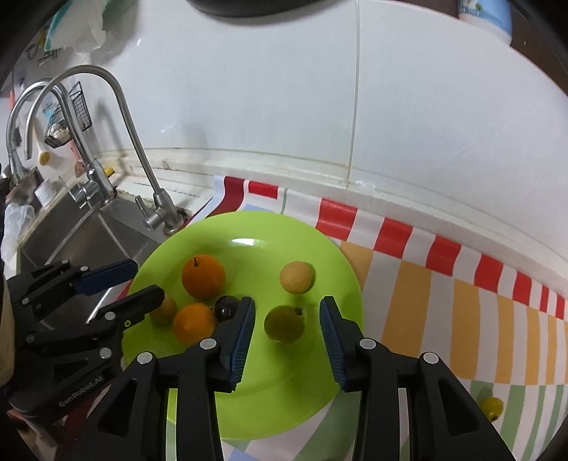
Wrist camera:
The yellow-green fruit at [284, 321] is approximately 29 millimeters in width.
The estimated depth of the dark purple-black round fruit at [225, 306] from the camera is 159 millimeters.
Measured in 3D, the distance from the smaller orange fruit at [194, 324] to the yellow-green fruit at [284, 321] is 68 millimeters.
